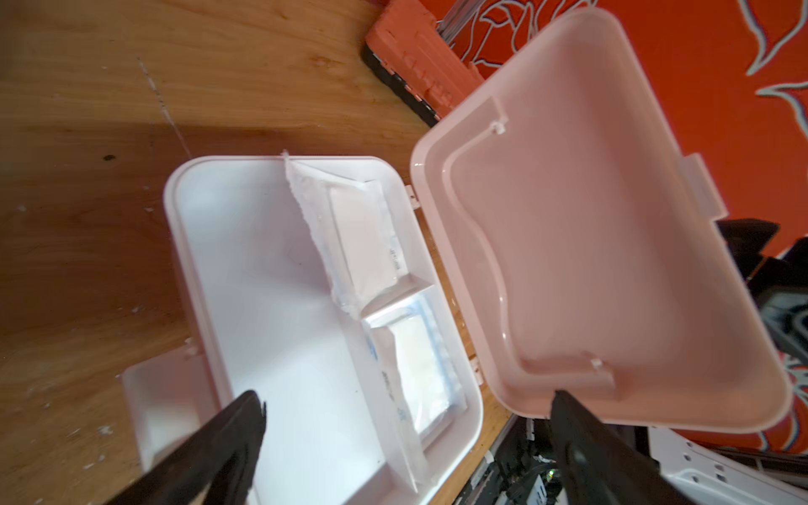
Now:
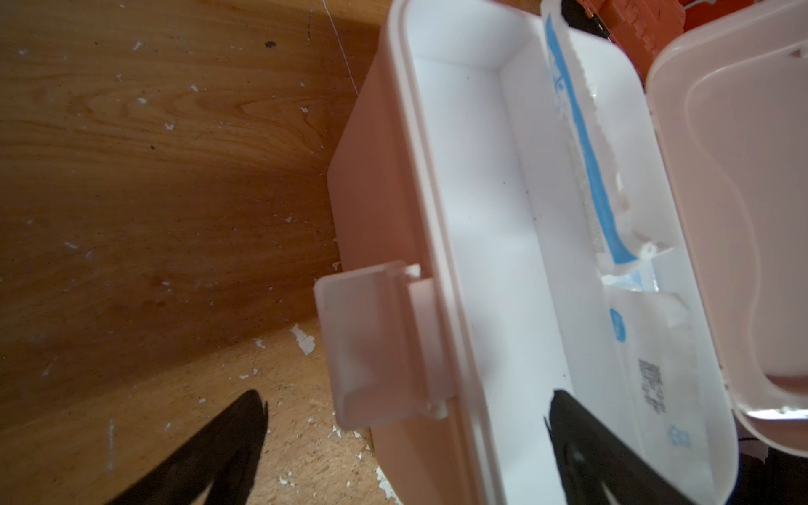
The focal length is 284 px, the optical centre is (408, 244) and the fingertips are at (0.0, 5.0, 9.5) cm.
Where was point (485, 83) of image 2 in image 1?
[278, 195]
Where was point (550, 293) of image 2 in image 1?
[342, 334]
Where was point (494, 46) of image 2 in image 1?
[273, 176]
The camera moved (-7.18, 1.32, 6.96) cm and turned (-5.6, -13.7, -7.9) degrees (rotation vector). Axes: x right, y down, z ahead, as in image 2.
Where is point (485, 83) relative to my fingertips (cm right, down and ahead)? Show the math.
Same point in image 1: (278, 195)
Lens distortion: small
Corrected for the turn = (278, 195) rotated by (5.6, 13.7, 7.9) degrees = (360, 158)
Parallax in x = 360 − 485 = -125 px
Pixels from centre = 360 − 408 = -48 px
Depth = (focal length × move right − pixels from centre × move ahead) / parallax = (284 × (-7.18) − (-48) × 6.96) / (-125) = (-2039.12 − (-334.08)) / (-125) = -1705.04 / (-125) = 13.6 cm
Right of the camera ≈ 3.7 cm
Down from the camera ≈ -7.2 cm
From the fingertips = (right, down, depth) − fingertips = (3.7, -7.2, 13.6) − (0.0, 5.0, 9.5) = (3.7, -12.2, 4.1) cm
Between the fingers? no
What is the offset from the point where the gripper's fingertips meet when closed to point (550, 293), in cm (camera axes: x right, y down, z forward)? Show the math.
Same point in image 1: (342, 334)
Lens distortion: small
Corrected for the turn = (342, 334) rotated by (5.6, 13.7, 7.9) degrees = (402, 297)
Parallax in x = 402 − 550 = -148 px
Pixels from centre = 402 − 408 = -6 px
Depth = (focal length × move right − pixels from centre × move ahead) / parallax = (284 × (-7.18) − (-6) × 6.96) / (-148) = (-2039.12 − (-41.76)) / (-148) = -1997.36 / (-148) = 13.5 cm
Right of the camera = (x − centre x) × depth / focal length = (550 − 408) × 13.5 / 284 = 6.8 cm
Down from the camera = (y − centre y) × depth / focal length = (293 − 244) × 13.5 / 284 = 2.3 cm
From the fingertips = (right, down, depth) − fingertips = (6.8, 2.3, 13.5) − (0.0, 5.0, 9.5) = (6.8, -2.7, 4.0) cm
Between the fingers? no
